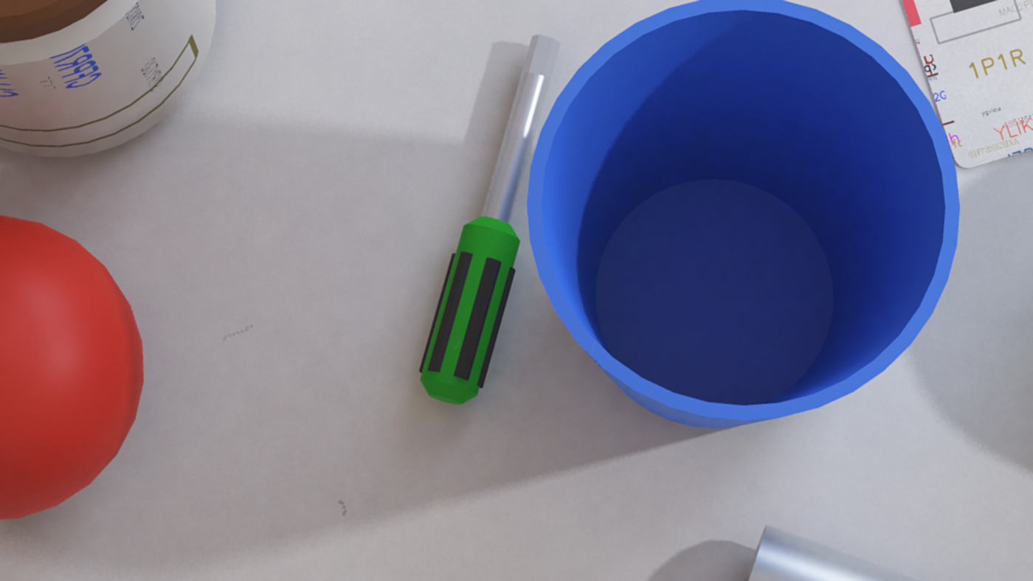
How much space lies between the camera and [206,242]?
813 millimetres

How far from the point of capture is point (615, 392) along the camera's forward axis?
2.646 feet

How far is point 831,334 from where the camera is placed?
79.9 cm

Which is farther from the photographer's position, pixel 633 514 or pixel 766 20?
pixel 633 514

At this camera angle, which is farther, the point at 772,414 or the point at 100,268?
the point at 100,268

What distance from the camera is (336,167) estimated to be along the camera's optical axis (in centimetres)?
81.6

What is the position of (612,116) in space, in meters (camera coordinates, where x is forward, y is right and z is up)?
(0.740, 0.021, 0.038)

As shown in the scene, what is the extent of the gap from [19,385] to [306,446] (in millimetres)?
86

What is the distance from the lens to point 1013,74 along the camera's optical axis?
2.688ft

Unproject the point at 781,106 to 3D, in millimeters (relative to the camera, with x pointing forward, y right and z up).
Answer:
(758, 59, 41)

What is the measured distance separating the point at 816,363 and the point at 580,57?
0.311ft

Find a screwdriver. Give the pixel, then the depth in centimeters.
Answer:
[486,251], 79.8 centimeters

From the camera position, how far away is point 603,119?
73.6 cm

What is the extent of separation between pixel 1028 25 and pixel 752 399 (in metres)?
0.114

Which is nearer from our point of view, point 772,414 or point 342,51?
point 772,414

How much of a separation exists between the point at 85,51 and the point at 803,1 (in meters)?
0.189

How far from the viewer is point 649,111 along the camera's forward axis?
75.4 cm

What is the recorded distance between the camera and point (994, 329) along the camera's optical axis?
31.86 inches
